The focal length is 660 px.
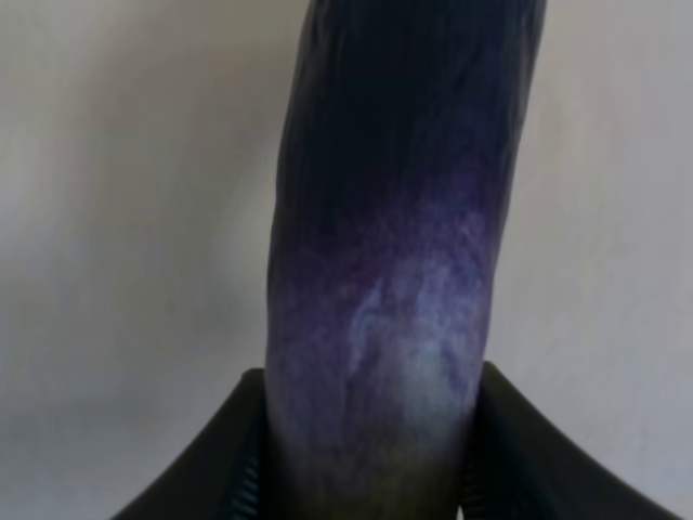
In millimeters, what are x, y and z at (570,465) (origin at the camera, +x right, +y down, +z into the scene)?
(28, 26, 84)

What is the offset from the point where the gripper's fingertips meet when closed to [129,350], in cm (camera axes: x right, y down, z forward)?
(-6.1, -0.5, 5.4)

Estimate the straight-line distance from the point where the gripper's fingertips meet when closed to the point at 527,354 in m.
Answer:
0.080

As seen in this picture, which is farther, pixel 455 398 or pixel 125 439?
pixel 125 439

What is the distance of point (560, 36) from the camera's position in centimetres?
19.6

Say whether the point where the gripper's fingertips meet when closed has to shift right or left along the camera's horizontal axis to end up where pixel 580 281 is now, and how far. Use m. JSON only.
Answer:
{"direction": "right", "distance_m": 0.062}

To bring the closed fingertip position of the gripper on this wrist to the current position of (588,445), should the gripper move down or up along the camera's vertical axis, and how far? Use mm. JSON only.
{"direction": "down", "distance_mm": 23}

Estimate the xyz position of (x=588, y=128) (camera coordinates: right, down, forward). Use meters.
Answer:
(0.070, -0.039, 0.194)

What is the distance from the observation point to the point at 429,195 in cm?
8.2

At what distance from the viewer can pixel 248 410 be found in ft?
0.326

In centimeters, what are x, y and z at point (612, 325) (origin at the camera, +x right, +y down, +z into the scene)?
(7.5, 1.8, 18.9)

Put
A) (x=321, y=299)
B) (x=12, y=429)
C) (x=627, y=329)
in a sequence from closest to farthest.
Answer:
(x=321, y=299) < (x=12, y=429) < (x=627, y=329)

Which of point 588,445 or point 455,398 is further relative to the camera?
point 588,445

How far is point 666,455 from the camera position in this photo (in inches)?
7.36

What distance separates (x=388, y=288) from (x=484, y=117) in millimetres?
25

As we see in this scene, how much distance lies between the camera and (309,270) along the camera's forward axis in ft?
0.279

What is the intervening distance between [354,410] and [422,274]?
0.019 m

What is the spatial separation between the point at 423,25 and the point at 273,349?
0.046 m

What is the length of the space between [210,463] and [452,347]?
1.37 inches

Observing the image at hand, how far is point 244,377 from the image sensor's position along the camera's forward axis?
4.43 inches

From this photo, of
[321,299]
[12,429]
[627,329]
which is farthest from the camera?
[627,329]

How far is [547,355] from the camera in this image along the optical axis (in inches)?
7.33

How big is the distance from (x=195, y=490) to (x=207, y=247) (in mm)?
105

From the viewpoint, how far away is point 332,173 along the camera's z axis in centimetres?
8.3

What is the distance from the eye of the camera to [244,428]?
0.310 ft

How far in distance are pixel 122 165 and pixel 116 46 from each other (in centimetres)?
3.3
